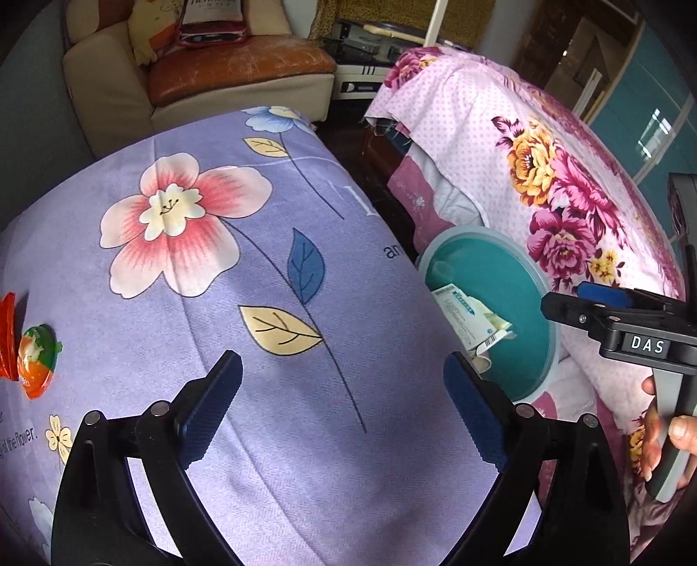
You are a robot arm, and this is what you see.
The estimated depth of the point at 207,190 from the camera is 20.7 cm.
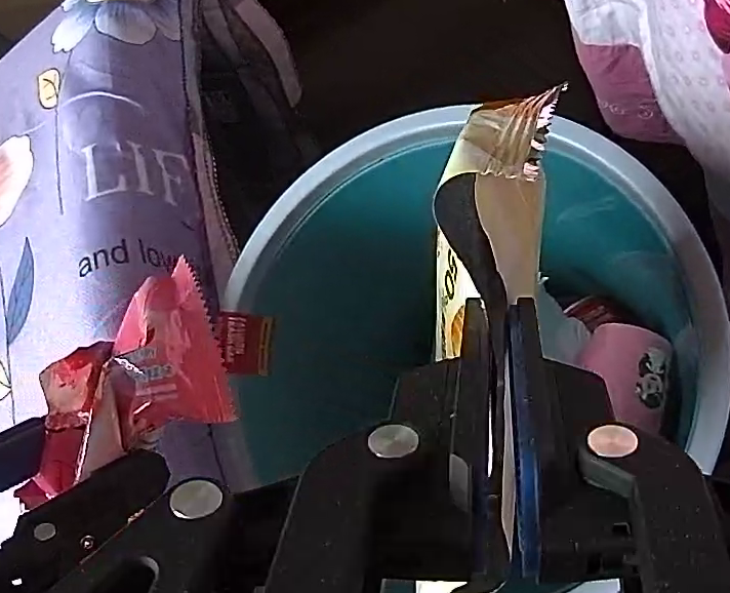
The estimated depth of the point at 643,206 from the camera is 23.2 cm.
